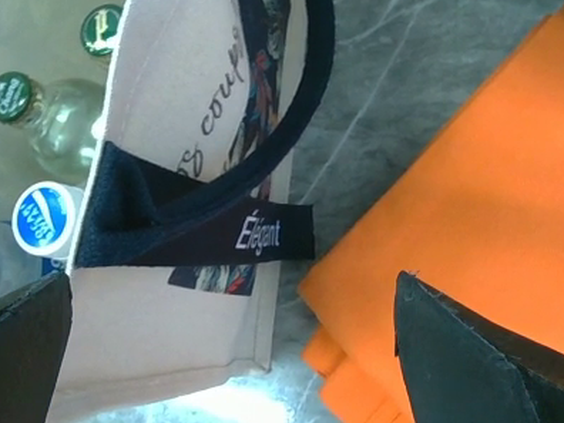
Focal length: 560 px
(1) For this image, determine the depth of the spot at column 124, row 148. I need it in centimetres.
Solution: Somewhere near 16.8 centimetres.
(2) Could you check which is nearer to the camera, the spot at column 165, row 305 or the spot at column 523, row 34?
Solution: Should be the spot at column 165, row 305.
(3) Range to the spot at column 10, row 54? I need it in centimetres.
Solution: 32.8 centimetres or so.
